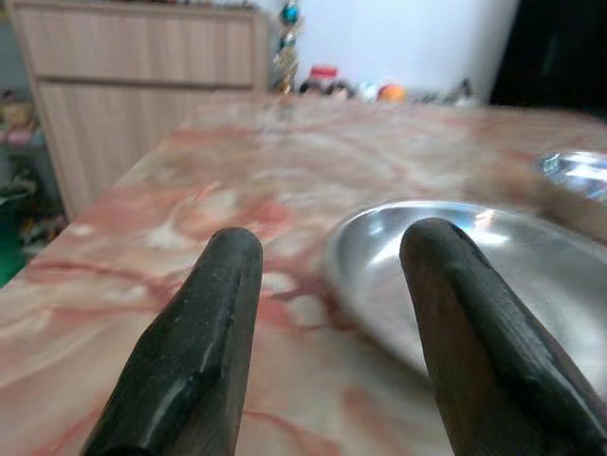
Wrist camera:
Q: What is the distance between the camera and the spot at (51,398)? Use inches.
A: It's 6.8 in away.
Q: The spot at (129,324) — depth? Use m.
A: Close to 0.216 m.
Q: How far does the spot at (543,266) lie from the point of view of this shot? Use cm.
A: Maybe 27.3 cm.
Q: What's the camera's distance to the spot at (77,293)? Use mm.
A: 236 mm, roughly.
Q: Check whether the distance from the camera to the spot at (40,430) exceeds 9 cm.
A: Yes.
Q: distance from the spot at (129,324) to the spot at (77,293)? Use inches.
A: About 1.9 in.
